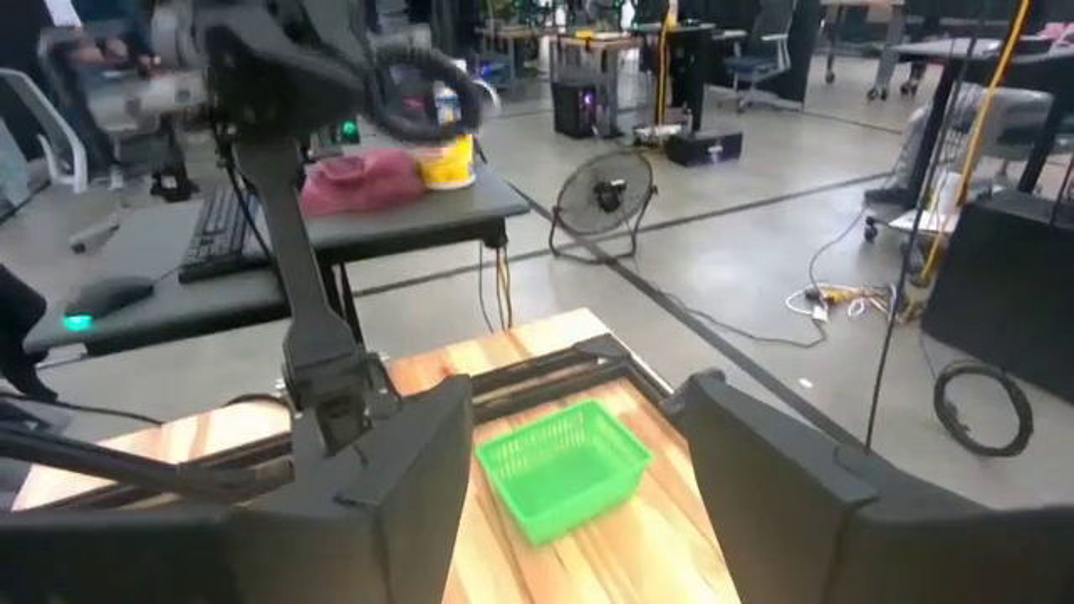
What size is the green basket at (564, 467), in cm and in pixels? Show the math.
Physical size ≈ 14.9 cm
Opposite edges: (503, 499), (627, 431)
Apparent size = sqrt((627 - 503)^2 + (499 - 431)^2) = 141 px
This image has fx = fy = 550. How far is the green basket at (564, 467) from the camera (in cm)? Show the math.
Distance from the camera = focal length * physical size / apparent size = 550 * 14.9 / 141 = 58.1 cm
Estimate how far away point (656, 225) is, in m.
3.36
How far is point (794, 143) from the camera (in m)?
4.76
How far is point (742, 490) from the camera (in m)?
0.08
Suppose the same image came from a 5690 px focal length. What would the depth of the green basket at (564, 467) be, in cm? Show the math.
Distance from the camera = focal length * physical size / apparent size = 5690 * 14.9 / 141 = 601.3 cm
